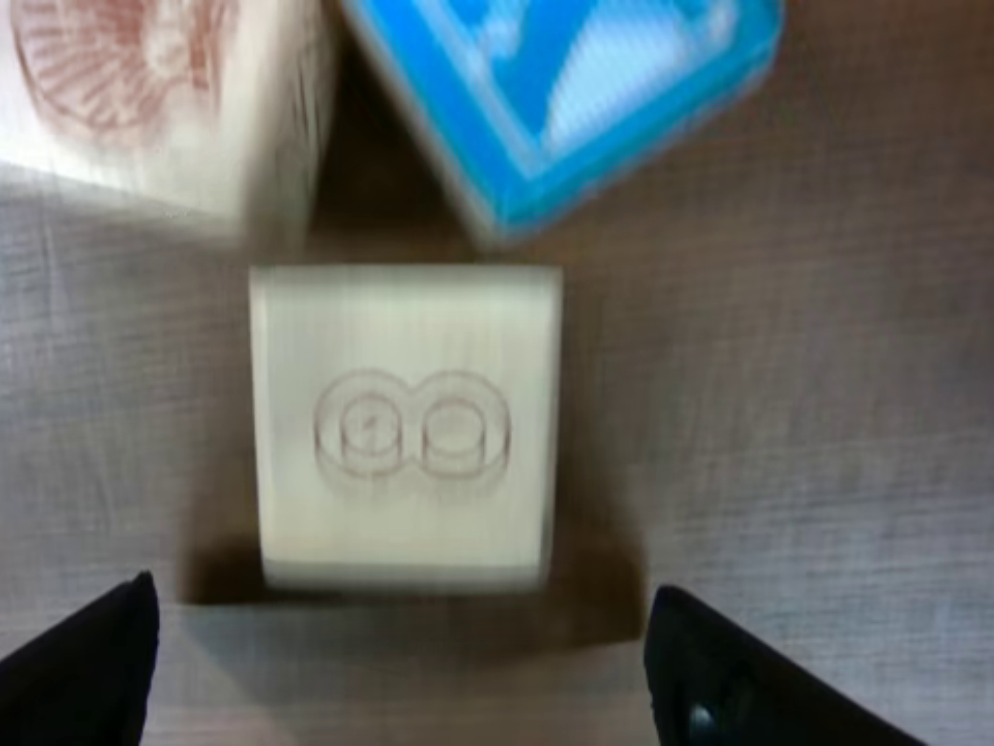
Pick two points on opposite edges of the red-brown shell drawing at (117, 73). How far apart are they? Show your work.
Actual size ≈ 1.8 cm
Endpoints: (23, 73), (220, 73)
Size in pixels = 220 − 23 = 197 px
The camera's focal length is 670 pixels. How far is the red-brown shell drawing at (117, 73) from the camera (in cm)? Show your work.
Distance = focal length × actual size / size in pixels = 670 × 1.8 / 197 = 6.1 cm
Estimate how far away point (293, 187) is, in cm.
7.8
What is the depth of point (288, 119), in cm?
6.7
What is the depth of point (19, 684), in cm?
6.4
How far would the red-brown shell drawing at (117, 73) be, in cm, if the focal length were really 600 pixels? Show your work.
Distance = focal length × actual size / size in pixels = 600 × 1.8 / 197 = 5.5 cm
